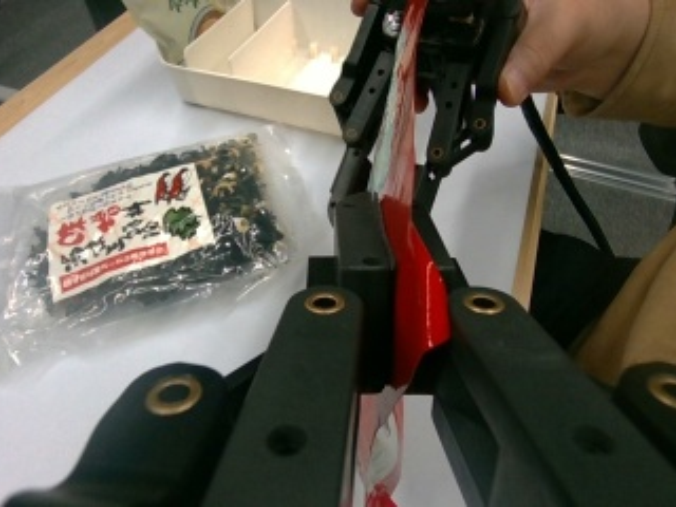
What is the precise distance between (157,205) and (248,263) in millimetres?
92

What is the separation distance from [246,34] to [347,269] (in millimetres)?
493

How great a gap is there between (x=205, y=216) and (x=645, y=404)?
325 millimetres

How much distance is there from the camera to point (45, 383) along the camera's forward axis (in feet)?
0.999

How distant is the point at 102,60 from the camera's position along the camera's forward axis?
54.8 cm

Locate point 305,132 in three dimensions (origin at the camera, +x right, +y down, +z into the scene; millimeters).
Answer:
(-32, -119, 451)

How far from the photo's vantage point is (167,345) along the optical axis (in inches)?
12.52

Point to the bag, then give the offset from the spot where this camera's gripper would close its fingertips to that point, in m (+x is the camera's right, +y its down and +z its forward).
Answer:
(417, 275), offset (0.008, 0.009, -0.023)

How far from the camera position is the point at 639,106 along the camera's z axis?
0.984ft

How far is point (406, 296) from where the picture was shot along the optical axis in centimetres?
8.6

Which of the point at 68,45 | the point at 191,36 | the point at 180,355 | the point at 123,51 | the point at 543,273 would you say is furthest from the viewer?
the point at 68,45

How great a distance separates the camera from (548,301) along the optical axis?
1.335ft

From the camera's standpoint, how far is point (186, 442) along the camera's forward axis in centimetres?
5.5

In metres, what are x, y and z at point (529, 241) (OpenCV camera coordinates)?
(0.155, -0.009, 0.367)

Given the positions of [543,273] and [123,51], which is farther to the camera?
[123,51]

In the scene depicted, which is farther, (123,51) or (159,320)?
(123,51)

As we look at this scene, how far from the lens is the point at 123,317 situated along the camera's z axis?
12.42 inches

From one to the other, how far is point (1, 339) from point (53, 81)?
0.376m
